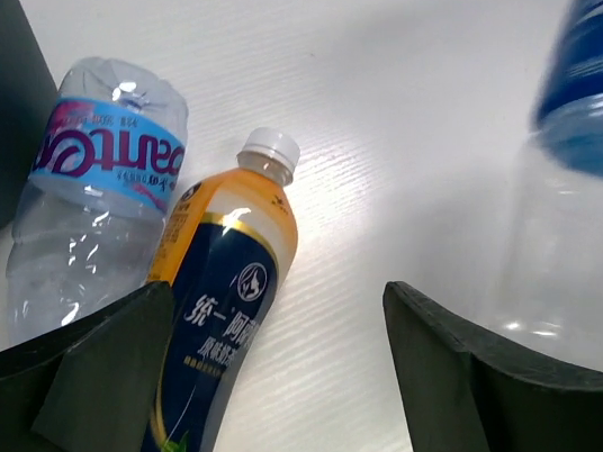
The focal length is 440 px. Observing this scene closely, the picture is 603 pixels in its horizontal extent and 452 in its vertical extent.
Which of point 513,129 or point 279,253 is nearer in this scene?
point 279,253

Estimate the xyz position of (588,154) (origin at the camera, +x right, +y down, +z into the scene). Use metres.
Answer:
(0.098, -0.024, 0.152)

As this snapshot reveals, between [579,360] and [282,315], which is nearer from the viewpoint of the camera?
[282,315]

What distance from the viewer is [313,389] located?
237mm

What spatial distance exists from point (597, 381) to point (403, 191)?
22.8 centimetres

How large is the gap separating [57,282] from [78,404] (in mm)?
133

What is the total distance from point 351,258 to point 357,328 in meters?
0.04

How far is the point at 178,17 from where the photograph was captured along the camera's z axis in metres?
0.29

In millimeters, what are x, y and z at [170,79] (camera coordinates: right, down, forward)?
(-82, -92, 277)

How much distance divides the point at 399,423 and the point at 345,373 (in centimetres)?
4.0

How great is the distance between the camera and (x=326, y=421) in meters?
0.23

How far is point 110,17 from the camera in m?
0.28

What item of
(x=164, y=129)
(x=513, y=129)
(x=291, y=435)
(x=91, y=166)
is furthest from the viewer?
(x=513, y=129)

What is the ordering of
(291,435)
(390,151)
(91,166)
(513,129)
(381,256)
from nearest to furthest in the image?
(91,166) < (291,435) < (381,256) < (390,151) < (513,129)

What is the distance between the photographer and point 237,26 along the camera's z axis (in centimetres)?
30.0

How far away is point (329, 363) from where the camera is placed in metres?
0.24

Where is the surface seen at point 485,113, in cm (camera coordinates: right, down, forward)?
(13.2, -8.1, 32.0)

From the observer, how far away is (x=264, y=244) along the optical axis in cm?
19.6

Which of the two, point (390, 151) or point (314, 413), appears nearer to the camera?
point (314, 413)

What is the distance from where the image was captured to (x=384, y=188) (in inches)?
11.20

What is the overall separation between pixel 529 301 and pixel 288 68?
0.717 ft

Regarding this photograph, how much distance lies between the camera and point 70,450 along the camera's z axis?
0.264 ft

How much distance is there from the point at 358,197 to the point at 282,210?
0.274ft
